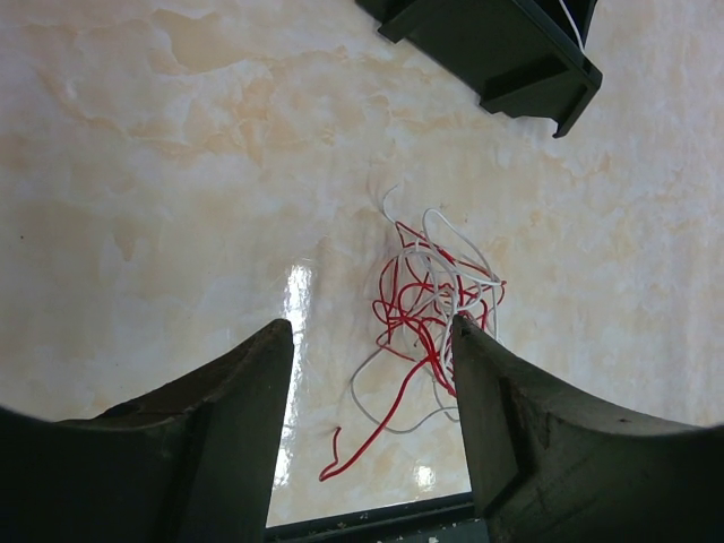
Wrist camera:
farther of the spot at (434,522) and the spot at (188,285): the spot at (434,522)
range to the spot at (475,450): 4.5 in
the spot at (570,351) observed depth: 14.8 in
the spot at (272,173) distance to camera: 9.2 in
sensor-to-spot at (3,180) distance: 6.9 in
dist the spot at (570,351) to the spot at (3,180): 15.4 in
